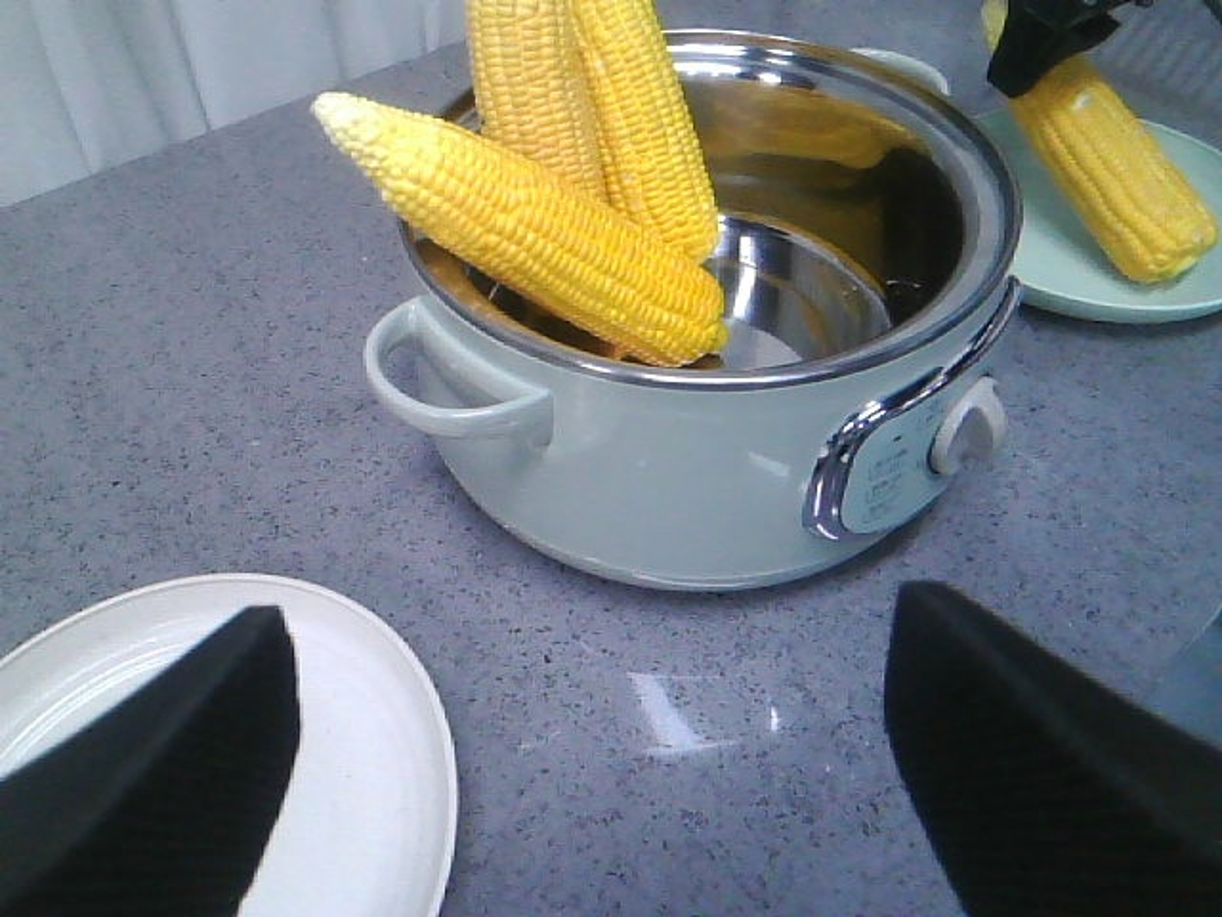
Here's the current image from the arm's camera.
Operator: Give the 3D coordinates of the cob relative to the camera origin, in millimeters, with the axis convention x right, y up, z backward.
Robot: (289, 101, -493)
Operator: Along the camera axes (x right, y up, z backward), how far is the corn from the camera in each direction? Give signed values in millimeters.
Robot: (-35, 74, -333)
